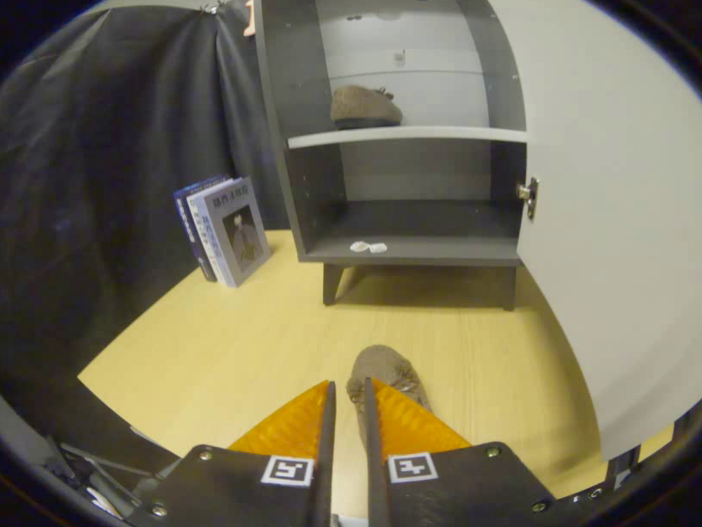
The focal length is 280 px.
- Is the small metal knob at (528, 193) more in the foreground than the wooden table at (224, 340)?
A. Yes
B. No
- A. Yes
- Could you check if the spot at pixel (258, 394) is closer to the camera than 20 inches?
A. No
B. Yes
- B. Yes
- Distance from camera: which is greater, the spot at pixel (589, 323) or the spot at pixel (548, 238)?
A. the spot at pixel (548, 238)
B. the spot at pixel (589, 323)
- A. the spot at pixel (548, 238)
